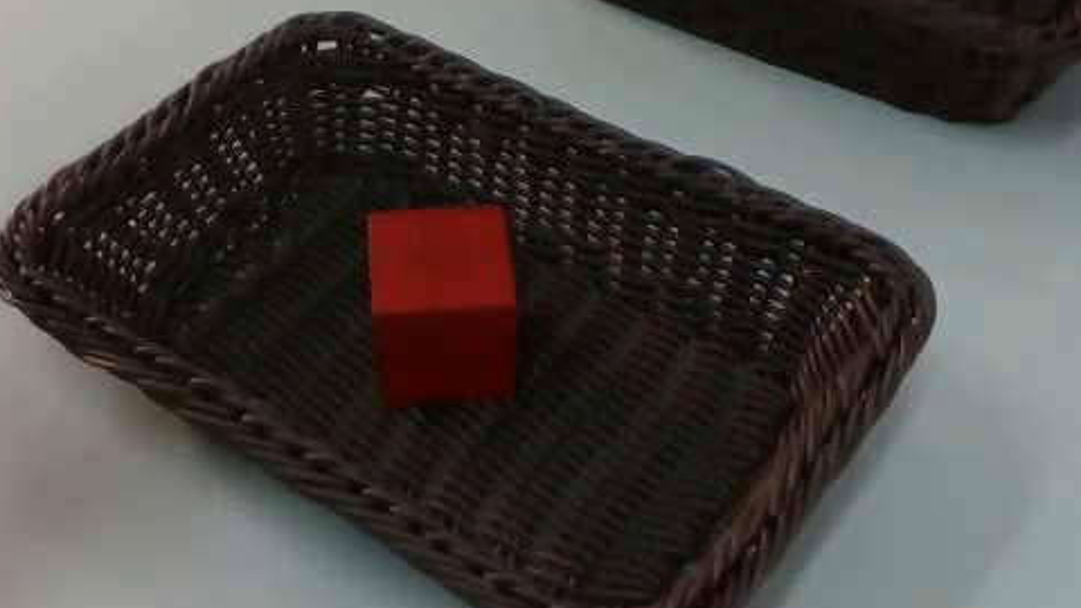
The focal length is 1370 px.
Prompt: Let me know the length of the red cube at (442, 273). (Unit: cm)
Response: I make the red cube at (442, 273) about 7 cm.

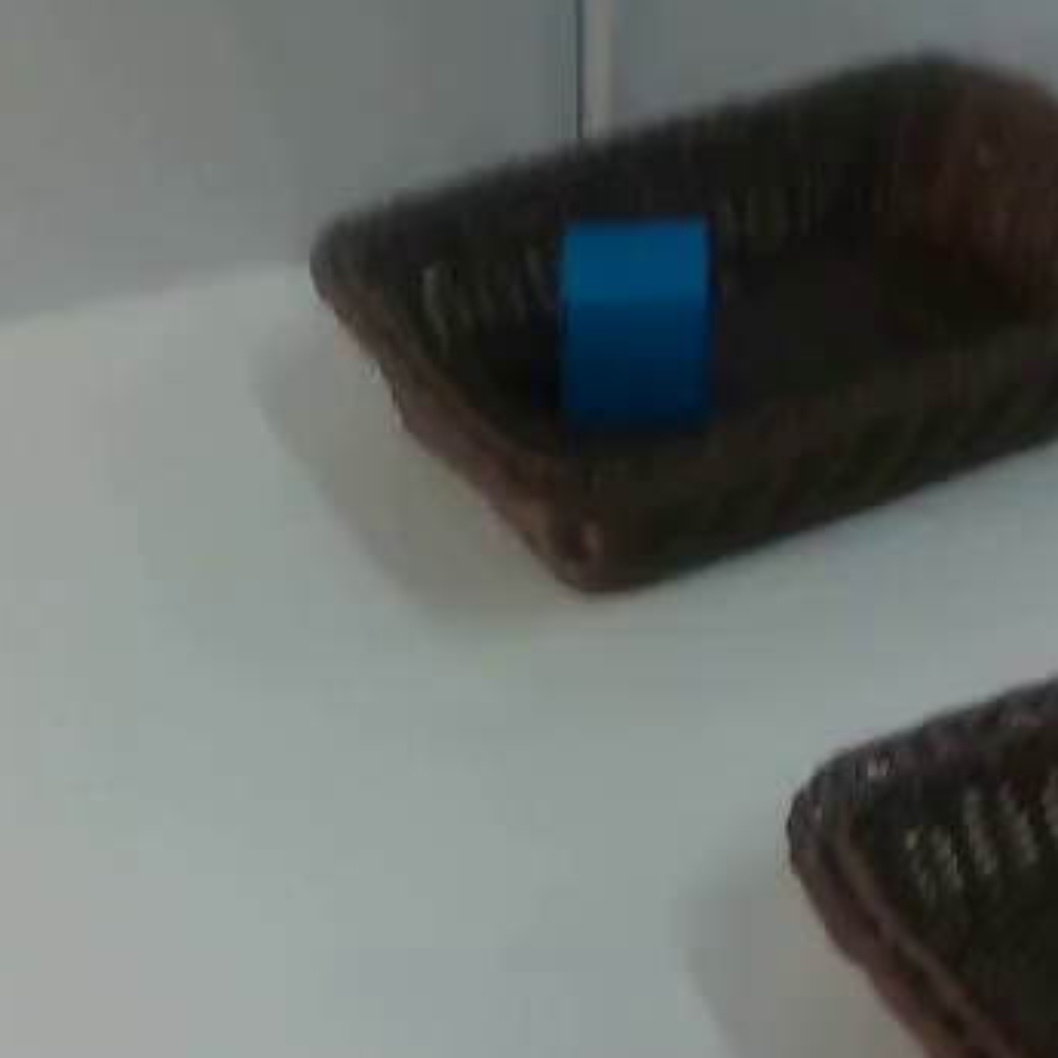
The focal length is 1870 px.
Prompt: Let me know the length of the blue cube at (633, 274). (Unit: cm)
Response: I make the blue cube at (633, 274) about 7 cm.

